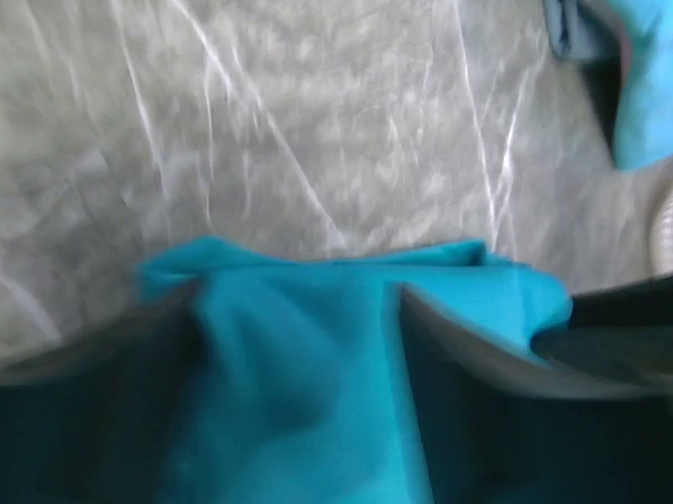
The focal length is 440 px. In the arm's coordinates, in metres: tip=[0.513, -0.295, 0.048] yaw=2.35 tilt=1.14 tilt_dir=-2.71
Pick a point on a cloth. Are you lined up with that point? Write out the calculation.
Cloth: at (298, 414)
Where the gripper would land if lowered vertically: (276, 289)
Gap right in the picture ≈ 0.009 m
Gap up in the picture ≈ -0.044 m
Picture right, in the arm's axes = (cos(yaw), sin(yaw)) = (cos(2.35), sin(2.35)) = (-0.703, 0.711)
Picture up, in the arm's axes = (-sin(yaw), cos(yaw)) = (-0.711, -0.703)
Move = gap right × picture right + gap up × picture up = 0.009 × (-0.703, 0.711) + (-0.044) × (-0.711, -0.703) = (0.025, 0.037) m
Goal = tip + move = (0.513, -0.295) + (0.025, 0.037) = (0.538, -0.258) m
Distance to move = √(0.025² + 0.037²) = 0.045 m
Lined up (within 0.02 m)? 0.045 ≥ 0.02, so no
